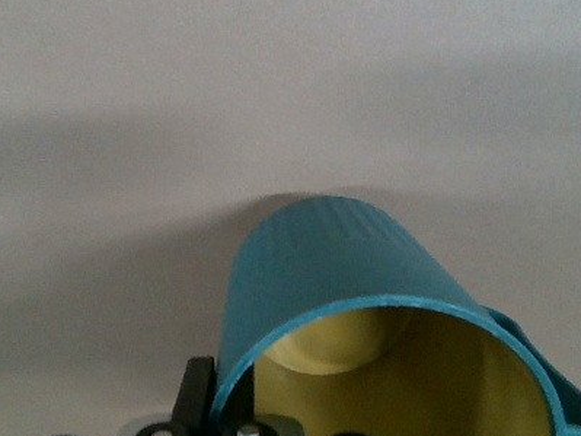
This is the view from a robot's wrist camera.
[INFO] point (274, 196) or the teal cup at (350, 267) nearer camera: The teal cup at (350, 267)
